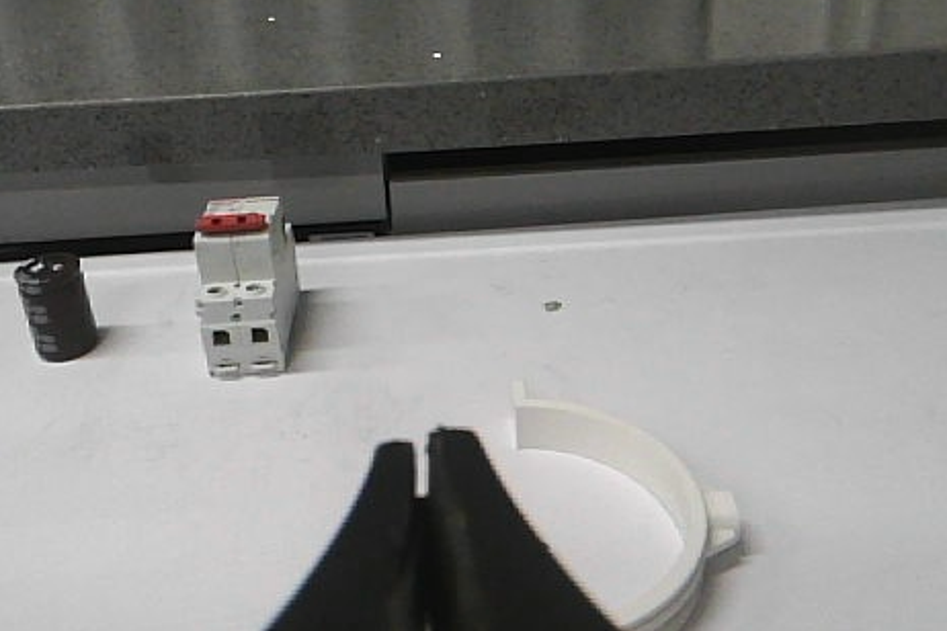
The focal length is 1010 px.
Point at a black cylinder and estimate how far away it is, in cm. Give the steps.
Position in the image: (58, 308)
Endpoints: (43, 257), (72, 357)
Size in pixels = sqrt((72 - 43)**2 + (357 - 257)**2) = 104 px
Actual size ~ 5.1 cm
Depth = focal length * actual size / size in pixels = 1010 * 5.1 / 104 = 49.5 cm
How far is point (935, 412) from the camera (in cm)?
41.2
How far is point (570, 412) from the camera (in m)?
0.397
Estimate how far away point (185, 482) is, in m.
0.407
